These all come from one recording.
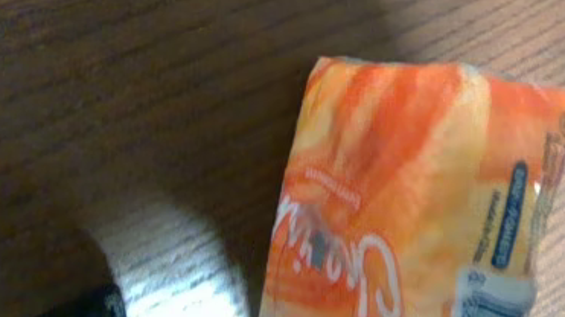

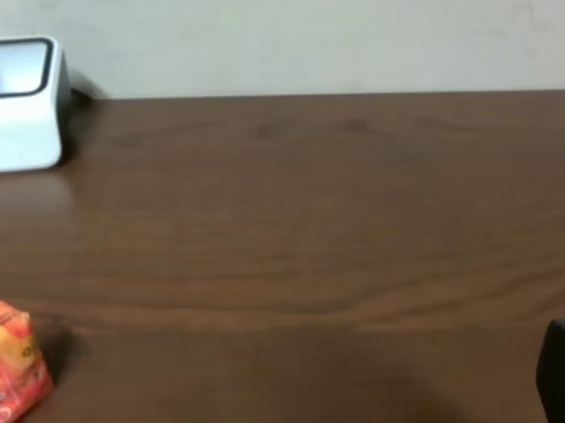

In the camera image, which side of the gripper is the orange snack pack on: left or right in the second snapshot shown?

Left.

